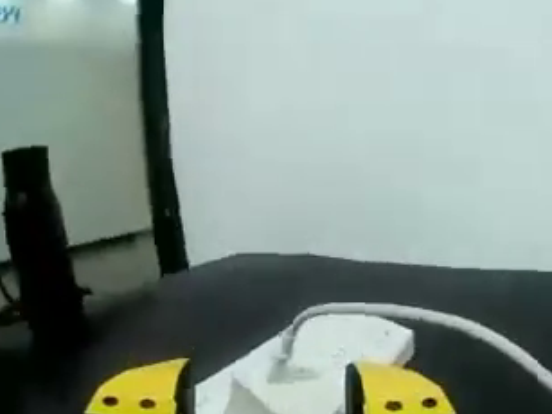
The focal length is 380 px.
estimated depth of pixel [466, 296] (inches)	14.8
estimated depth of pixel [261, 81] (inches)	24.9
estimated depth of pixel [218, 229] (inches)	30.5
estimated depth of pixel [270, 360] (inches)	10.0
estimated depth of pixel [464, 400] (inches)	8.3
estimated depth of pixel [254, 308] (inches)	17.2
